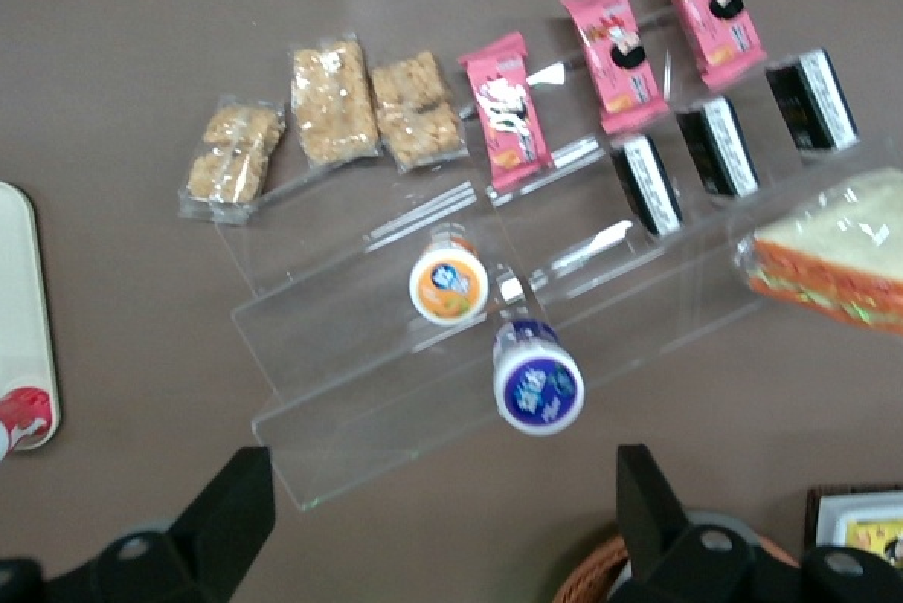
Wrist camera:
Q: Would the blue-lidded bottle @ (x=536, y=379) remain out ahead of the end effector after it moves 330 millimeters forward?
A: no
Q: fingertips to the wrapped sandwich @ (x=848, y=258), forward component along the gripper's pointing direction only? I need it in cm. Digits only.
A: 21.2
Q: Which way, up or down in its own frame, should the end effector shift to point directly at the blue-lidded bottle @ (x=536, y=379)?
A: down
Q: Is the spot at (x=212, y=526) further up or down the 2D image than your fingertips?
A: down
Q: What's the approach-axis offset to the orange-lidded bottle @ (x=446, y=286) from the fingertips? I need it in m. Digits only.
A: 0.256
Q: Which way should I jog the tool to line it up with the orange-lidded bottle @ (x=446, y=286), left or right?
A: left
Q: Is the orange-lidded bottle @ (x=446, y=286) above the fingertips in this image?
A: yes
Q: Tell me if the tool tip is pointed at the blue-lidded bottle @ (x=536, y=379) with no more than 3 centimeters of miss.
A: no
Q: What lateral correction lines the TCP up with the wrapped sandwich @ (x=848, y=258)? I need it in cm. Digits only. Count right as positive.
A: +23.3
